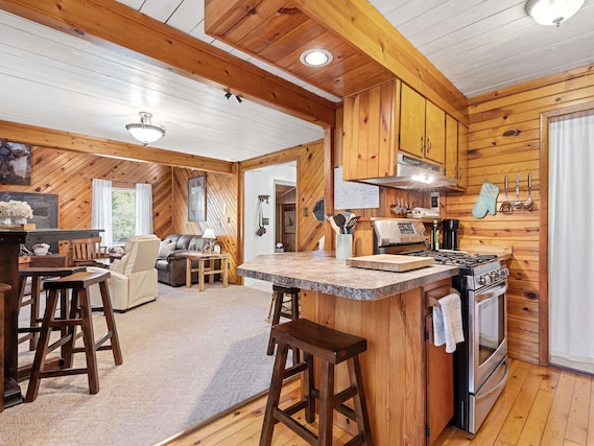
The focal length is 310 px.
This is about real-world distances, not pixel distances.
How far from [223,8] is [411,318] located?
1693 millimetres

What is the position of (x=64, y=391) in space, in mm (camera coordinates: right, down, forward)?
(-1646, 1192, 2234)

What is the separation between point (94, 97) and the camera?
3053 millimetres

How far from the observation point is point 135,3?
170 cm

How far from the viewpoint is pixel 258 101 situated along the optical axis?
8.13 feet

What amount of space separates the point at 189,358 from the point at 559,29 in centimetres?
361

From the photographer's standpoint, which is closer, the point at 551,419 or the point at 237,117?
the point at 551,419

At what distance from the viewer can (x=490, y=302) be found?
73.1 inches

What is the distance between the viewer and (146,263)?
4.46 metres

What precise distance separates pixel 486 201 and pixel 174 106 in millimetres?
3231

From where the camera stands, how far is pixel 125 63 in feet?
7.83

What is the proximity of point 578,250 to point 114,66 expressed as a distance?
403 cm

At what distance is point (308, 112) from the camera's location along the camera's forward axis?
109 inches

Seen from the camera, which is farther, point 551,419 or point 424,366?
point 551,419

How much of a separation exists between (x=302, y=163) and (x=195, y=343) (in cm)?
291

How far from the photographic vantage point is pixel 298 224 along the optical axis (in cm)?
479

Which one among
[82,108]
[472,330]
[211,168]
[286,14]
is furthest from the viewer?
[211,168]

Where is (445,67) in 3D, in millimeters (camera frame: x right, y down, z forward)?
(1130, -1183, 2301)

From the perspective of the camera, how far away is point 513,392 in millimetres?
2102

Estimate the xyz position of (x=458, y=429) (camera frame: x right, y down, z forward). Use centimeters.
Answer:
(93, 118, 173)

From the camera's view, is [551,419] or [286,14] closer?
[286,14]

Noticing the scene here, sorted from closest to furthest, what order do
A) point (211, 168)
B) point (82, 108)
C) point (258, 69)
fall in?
point (258, 69) < point (82, 108) < point (211, 168)

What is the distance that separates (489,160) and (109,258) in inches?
257
